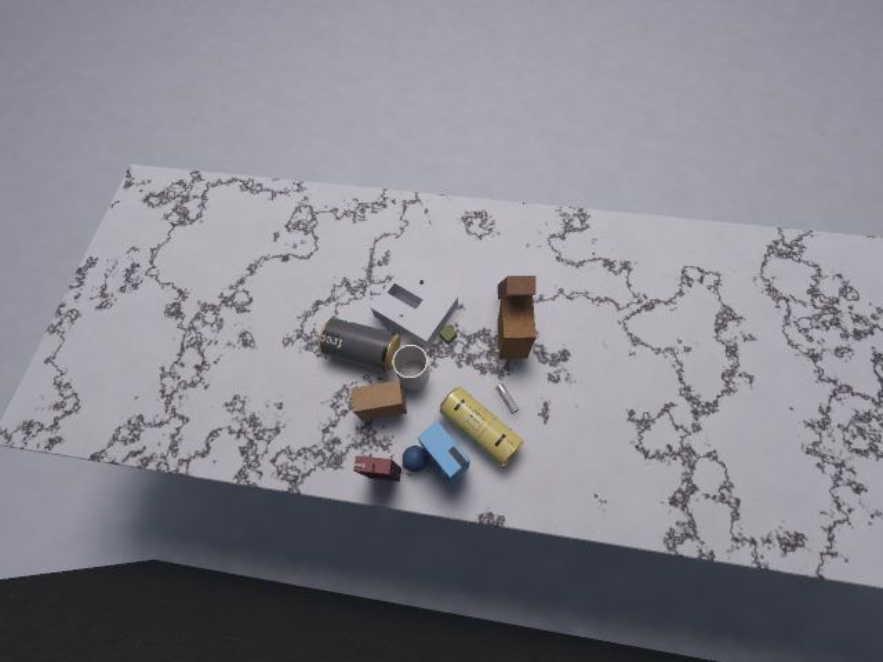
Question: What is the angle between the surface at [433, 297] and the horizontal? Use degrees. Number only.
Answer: 0

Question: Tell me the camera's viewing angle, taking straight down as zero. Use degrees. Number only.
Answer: 22

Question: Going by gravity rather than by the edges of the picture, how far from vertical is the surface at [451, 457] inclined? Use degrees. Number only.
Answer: 90

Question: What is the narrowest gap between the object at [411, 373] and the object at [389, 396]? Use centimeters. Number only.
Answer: 0.7

